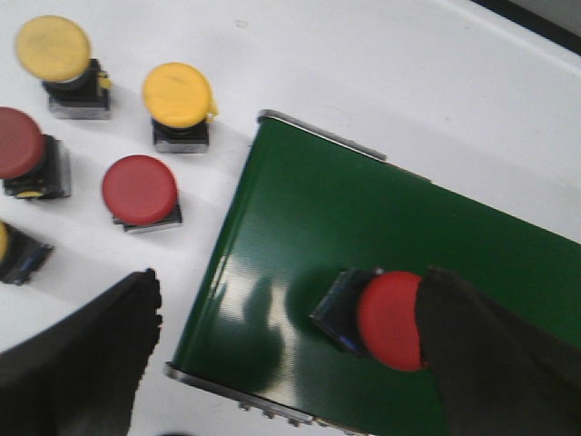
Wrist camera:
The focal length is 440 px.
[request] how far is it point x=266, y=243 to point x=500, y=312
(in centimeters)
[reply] Around 17.0cm, point to point.
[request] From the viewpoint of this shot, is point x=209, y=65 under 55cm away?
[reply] Yes.
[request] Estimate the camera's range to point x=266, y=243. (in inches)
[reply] 9.8in or so.
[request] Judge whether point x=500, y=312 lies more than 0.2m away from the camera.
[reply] No.
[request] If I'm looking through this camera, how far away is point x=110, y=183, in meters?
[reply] Close to 0.235m.
